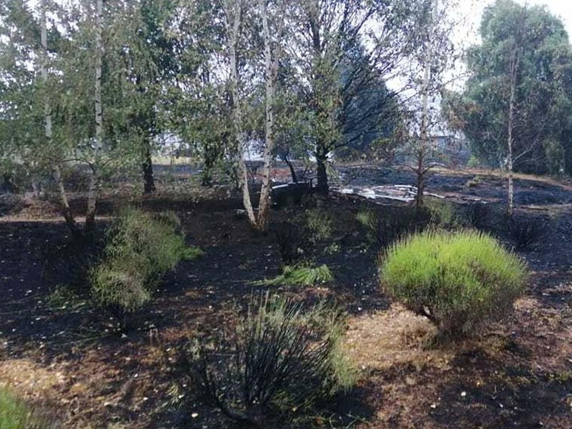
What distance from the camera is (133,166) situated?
8.10 metres

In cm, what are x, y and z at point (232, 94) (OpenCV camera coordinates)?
(-92, -208, 865)

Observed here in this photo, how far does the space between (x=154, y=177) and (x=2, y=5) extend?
17.7 ft

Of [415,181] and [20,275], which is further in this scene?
[415,181]

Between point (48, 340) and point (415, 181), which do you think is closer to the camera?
point (48, 340)

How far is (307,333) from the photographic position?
12.4 ft

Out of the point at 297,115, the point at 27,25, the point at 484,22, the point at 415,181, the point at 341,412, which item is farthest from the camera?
the point at 484,22

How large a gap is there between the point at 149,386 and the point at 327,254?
4.51m

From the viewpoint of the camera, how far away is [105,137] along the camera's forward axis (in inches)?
317

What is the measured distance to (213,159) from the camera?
906 cm

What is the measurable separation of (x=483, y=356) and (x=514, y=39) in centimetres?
1003

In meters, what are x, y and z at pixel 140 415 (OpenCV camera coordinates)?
(-1.00, 1.39, 3.48)

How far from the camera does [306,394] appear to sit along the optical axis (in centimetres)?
339

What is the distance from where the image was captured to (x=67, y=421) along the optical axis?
3.41 metres

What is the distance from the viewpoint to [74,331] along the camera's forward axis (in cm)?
511

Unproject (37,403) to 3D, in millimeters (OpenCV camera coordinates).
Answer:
(-1762, 1346, 3622)

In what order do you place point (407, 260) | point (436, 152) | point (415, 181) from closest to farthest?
point (407, 260)
point (436, 152)
point (415, 181)

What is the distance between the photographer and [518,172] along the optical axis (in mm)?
23868

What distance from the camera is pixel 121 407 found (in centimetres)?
362

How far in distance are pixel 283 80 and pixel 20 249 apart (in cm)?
575

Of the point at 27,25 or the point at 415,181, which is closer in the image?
the point at 27,25

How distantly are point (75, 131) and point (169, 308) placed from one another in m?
3.67

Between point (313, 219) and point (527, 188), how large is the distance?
12848 mm
